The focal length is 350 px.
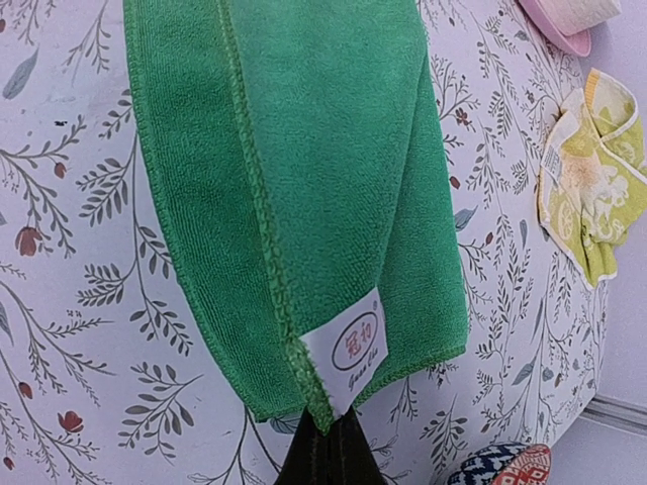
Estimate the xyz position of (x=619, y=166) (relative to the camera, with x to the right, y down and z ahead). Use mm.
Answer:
(357, -90, 306)

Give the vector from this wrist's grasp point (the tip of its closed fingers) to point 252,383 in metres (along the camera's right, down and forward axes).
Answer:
(-0.035, 0.013, 0.052)

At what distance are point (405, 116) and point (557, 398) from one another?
343 millimetres

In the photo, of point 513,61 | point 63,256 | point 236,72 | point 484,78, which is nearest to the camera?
point 63,256

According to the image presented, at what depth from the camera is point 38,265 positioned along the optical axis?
0.107 meters

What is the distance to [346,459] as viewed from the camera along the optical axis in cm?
6.3

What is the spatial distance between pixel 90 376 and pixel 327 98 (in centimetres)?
16.6

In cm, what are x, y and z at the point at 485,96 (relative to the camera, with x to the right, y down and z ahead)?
(11.9, -10.7, 22.3)

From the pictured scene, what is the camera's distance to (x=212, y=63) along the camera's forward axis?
135mm

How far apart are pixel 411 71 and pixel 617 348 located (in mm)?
489

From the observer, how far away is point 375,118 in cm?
16.5

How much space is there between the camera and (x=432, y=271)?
18.4cm

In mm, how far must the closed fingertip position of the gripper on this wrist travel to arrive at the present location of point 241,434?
79

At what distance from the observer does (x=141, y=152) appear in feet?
0.415

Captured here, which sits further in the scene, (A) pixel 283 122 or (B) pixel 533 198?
(B) pixel 533 198

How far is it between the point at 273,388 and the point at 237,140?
0.113 m

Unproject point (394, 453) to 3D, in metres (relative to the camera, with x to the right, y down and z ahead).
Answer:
(0.044, 0.136, 0.188)

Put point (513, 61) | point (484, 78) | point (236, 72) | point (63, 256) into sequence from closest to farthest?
point (63, 256)
point (236, 72)
point (484, 78)
point (513, 61)

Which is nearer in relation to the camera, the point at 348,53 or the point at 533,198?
the point at 348,53

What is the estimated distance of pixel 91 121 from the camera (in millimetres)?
116

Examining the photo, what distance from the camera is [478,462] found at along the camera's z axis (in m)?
0.177

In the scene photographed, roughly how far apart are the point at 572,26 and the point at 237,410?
0.478 meters

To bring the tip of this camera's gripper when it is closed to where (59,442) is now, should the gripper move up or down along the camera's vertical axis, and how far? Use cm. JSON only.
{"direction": "down", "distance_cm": 4.0}

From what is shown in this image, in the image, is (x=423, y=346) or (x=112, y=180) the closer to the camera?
(x=112, y=180)

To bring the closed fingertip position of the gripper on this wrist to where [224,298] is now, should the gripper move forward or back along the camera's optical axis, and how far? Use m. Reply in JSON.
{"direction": "forward", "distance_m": 0.048}

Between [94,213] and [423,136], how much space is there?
0.564 ft

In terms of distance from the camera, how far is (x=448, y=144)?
20.2 cm
